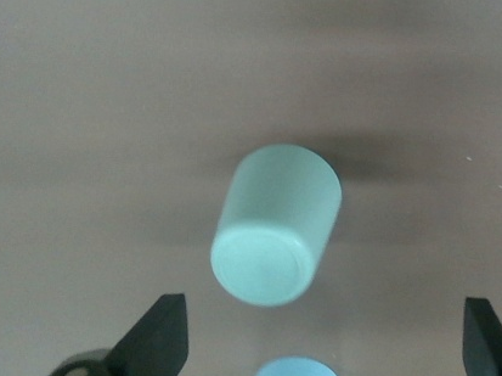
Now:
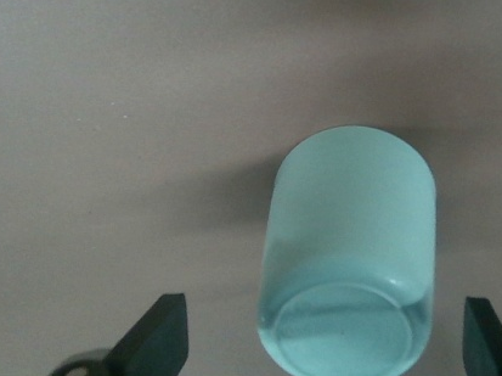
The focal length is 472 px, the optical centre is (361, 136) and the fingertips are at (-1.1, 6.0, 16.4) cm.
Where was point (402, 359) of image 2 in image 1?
[294, 289]
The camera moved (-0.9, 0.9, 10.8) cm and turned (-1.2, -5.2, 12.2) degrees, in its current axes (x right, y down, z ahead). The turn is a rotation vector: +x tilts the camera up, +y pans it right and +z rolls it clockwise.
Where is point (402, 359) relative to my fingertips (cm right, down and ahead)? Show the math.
Match in image 1: (294, 289)
Lens distortion: small
Corrected for the turn = (294, 289) rotated by (1.2, 5.2, -12.2) degrees = (370, 283)
Disparity in y = 283 - 359 = -76 px
Pixels from centre = 283 - 136 = 147 px
Depth = (focal length · move down - pixels from centre · move ahead) / disparity = (472 · 0.9 - 147 · 10.8) / (-76) = (424.8 - 1587.6) / (-76) = -1162.8 / (-76) = 15.3 cm
Right of the camera = (x - centre x) · depth / focal length = (402 - 361) · 15.3 / 472 = 1.3 cm
Down from the camera = (y - centre y) · depth / focal length = (359 - 136) · 15.3 / 472 = 7.2 cm
Offset = (right, down, depth) - fingertips = (1.3, 7.2, 15.3) - (-1.1, 6.0, 16.4) = (2.4, 1.2, -1.1) cm
If I closed now, would that point be between the fingertips? maybe
